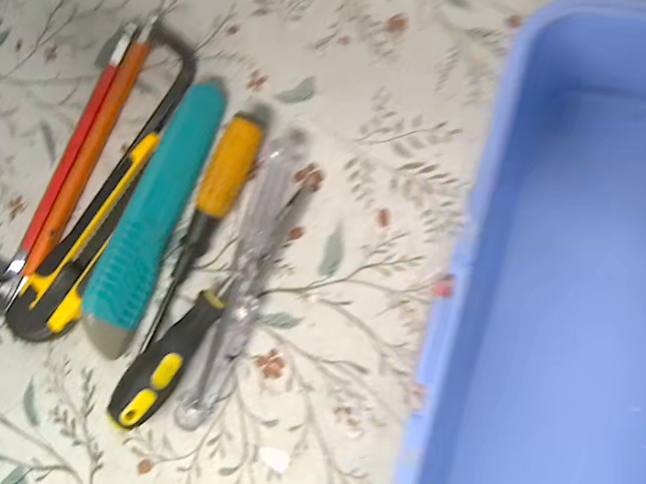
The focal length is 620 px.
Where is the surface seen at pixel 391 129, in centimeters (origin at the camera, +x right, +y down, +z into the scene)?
(3.6, -5.8, 33.2)

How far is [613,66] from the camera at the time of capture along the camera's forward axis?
268mm

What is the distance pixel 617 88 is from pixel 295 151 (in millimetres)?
167

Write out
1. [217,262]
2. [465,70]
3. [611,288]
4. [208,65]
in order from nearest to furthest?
[611,288], [465,70], [217,262], [208,65]

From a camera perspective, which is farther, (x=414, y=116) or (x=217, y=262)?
(x=217, y=262)

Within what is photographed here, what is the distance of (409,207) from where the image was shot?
322 mm

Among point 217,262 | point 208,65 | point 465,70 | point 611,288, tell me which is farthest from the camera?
point 208,65

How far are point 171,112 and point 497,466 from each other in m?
0.26

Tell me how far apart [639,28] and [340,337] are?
19.0 cm

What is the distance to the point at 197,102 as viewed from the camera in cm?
36.0

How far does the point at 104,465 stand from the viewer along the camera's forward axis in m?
0.36

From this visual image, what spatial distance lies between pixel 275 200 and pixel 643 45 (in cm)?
19.4

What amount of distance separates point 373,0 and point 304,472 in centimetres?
24.2

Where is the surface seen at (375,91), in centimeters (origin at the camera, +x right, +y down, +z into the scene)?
(2.8, -7.9, 33.9)

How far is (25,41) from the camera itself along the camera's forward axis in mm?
438

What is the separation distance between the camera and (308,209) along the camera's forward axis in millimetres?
343

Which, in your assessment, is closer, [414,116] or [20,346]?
[414,116]

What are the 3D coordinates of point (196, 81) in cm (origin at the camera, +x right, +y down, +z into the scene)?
(-8.0, -9.5, 38.2)

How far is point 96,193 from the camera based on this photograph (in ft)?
1.30

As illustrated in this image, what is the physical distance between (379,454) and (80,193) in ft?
0.78

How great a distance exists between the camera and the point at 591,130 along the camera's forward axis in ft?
0.96

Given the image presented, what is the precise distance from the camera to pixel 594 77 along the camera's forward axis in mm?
281

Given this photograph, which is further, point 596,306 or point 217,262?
point 217,262
